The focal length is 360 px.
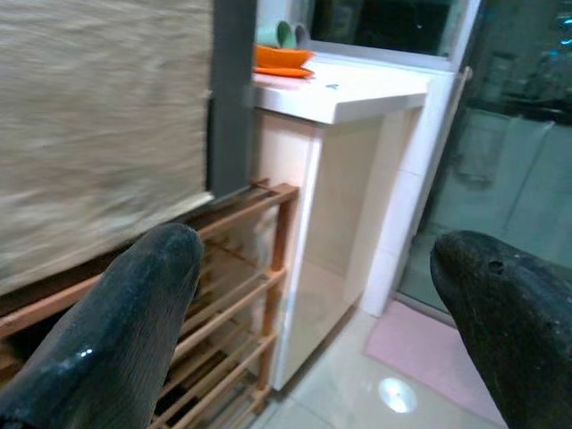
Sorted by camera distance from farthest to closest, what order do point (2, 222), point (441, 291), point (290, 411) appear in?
point (290, 411) > point (2, 222) > point (441, 291)

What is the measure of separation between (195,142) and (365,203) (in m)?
0.609

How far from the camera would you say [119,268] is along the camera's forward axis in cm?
7.0

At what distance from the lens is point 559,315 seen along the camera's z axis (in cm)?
6.1

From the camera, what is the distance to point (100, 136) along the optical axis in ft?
1.086

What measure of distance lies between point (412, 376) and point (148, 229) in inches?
38.52

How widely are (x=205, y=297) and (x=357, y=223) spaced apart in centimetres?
45.3

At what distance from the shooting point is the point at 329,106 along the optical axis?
0.576 metres

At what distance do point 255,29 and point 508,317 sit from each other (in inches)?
19.11

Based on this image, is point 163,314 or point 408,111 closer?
point 163,314

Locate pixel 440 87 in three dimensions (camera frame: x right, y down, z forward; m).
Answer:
(0.415, -0.329, 0.967)

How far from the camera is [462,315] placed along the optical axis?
0.284 feet

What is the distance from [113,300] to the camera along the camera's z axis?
0.062 m

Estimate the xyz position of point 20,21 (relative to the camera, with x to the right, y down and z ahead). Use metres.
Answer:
(-0.189, -0.134, 0.258)

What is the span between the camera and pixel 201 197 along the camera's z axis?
18.61 inches

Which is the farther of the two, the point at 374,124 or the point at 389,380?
the point at 389,380

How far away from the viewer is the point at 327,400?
0.972 meters

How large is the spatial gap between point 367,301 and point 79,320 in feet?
4.229

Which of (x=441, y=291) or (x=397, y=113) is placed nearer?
(x=441, y=291)

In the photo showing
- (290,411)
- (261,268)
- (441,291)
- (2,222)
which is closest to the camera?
(441,291)

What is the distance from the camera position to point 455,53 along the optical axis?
946 millimetres

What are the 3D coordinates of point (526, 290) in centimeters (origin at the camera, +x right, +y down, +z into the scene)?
(4.5, 1.5, 6.6)

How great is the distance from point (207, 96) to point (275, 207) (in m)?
0.307
